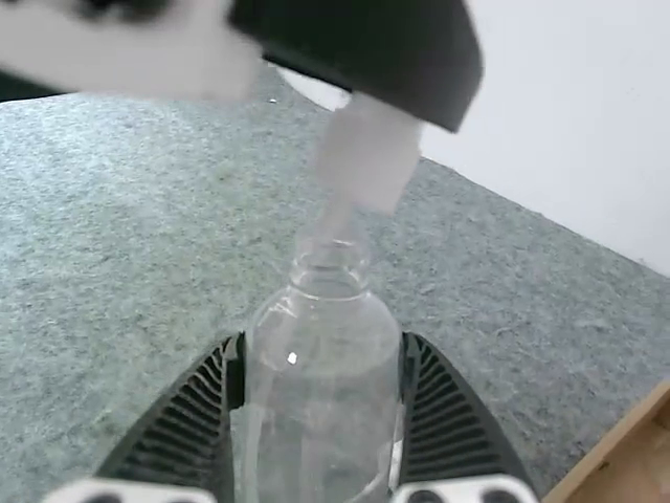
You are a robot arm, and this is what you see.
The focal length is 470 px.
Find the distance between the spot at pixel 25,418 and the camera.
228 millimetres
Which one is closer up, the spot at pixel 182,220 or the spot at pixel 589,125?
the spot at pixel 182,220
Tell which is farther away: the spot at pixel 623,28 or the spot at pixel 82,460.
the spot at pixel 623,28
